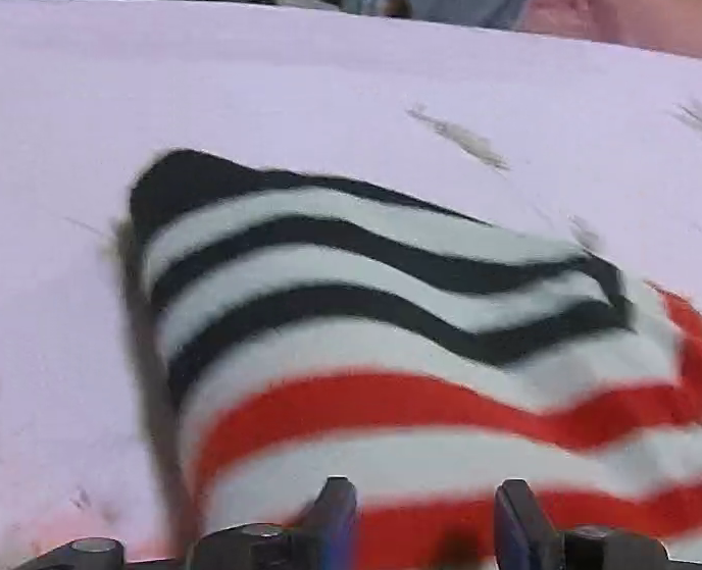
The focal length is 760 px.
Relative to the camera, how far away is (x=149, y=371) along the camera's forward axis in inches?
9.74

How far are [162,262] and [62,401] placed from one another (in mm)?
55

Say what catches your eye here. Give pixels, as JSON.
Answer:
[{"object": "striped garment", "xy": [429, 345]}]

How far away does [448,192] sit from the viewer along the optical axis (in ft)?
1.189

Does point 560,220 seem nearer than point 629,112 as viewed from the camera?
Yes

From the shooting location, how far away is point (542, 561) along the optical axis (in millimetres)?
104

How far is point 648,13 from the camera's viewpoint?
153.4cm

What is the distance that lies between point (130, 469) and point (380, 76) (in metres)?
0.285

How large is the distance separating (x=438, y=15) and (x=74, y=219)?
1251mm

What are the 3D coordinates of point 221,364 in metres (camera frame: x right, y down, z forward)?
(-0.034, 0.021, 0.199)

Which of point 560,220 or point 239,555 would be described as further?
point 560,220

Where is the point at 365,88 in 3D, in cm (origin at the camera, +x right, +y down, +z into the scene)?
(0.7, -10.9, 41.5)

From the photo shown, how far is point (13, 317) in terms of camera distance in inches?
9.70

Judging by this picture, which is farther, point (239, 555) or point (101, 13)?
point (101, 13)

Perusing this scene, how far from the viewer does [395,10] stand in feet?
4.573

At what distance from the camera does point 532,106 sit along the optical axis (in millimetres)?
448

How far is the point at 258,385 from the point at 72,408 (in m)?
0.078

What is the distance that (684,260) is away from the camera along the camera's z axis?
37.4 cm
